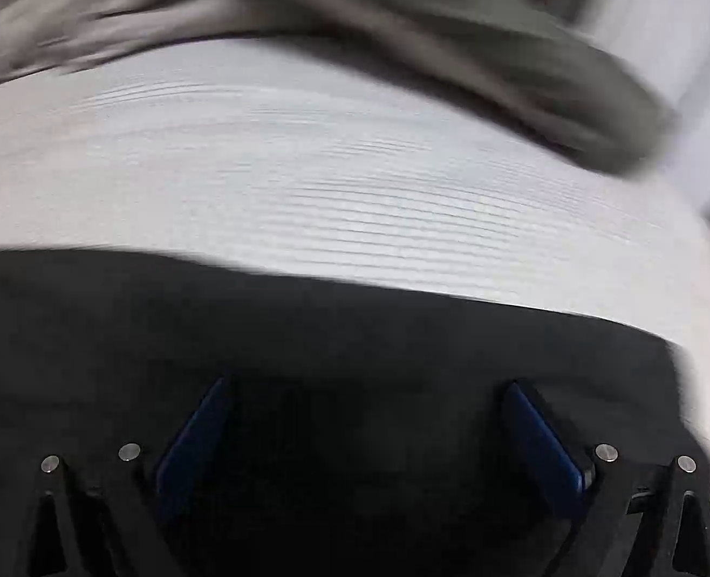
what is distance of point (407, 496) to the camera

about 3.5 in

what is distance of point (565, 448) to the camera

about 2.6 in

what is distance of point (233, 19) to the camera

about 12.7 in

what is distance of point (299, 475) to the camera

about 3.6 in

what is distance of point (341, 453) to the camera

about 3.8 in

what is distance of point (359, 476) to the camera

about 3.7 in

